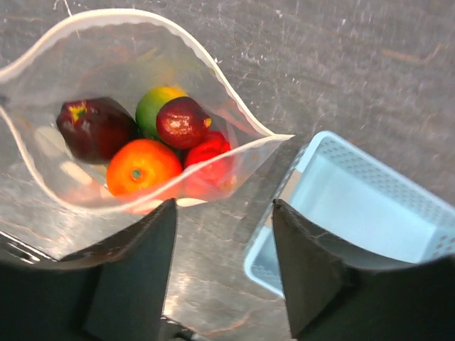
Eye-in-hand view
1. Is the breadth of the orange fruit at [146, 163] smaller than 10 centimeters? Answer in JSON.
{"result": true}
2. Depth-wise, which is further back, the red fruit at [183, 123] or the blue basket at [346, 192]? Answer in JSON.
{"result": "blue basket"}
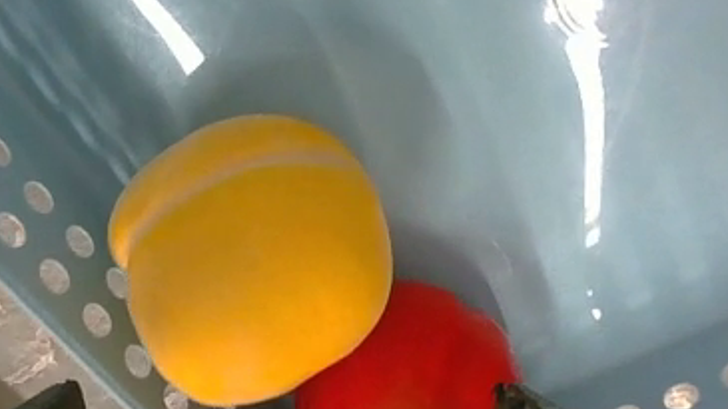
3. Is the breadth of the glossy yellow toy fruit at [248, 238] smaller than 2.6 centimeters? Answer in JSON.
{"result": false}
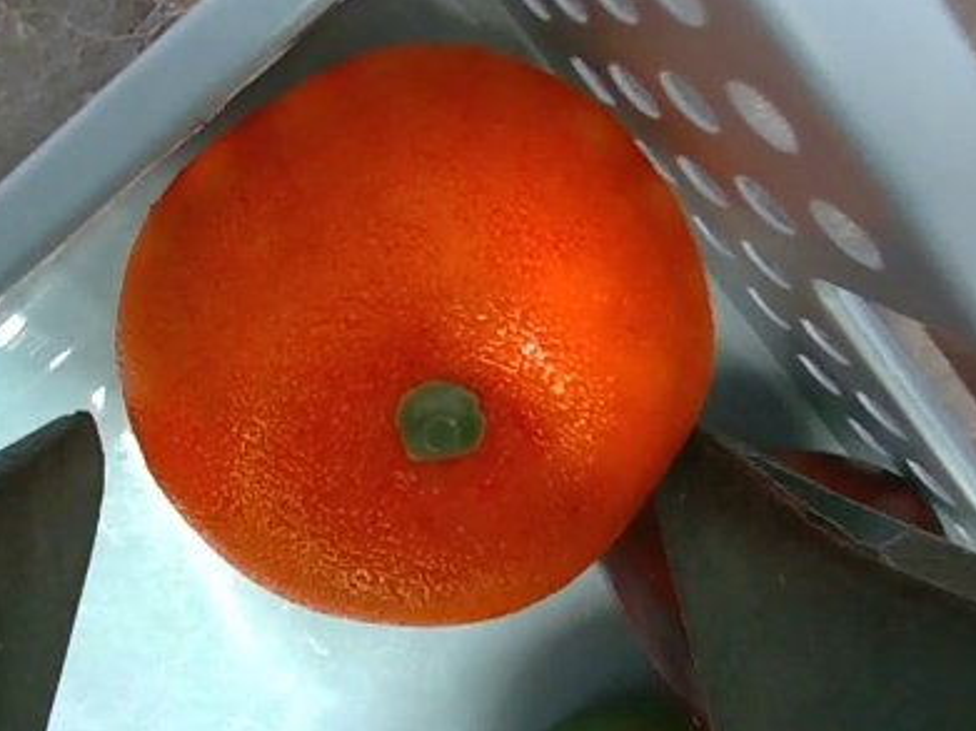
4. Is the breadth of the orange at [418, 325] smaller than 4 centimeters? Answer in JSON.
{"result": false}
